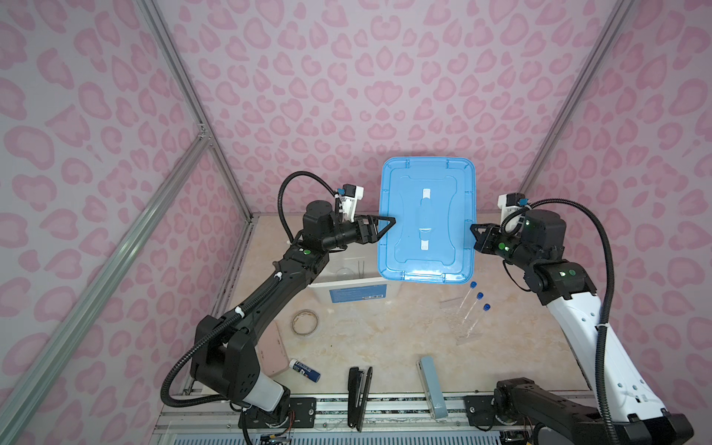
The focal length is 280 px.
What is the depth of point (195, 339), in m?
0.441
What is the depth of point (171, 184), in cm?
76.1
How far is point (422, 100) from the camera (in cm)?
90.8
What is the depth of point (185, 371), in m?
0.865
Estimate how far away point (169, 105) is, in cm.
80.3
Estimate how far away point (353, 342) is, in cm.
87.4
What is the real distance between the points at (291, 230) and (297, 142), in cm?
51.0
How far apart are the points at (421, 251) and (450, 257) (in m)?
0.075
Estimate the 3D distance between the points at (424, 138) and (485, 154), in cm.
25.0
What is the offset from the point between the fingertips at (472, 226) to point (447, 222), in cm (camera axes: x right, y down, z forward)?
-6.4, -1.2, 0.8
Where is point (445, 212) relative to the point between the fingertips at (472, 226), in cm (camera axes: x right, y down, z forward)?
-6.5, -3.8, 1.5
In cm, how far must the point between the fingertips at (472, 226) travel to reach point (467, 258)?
8.3
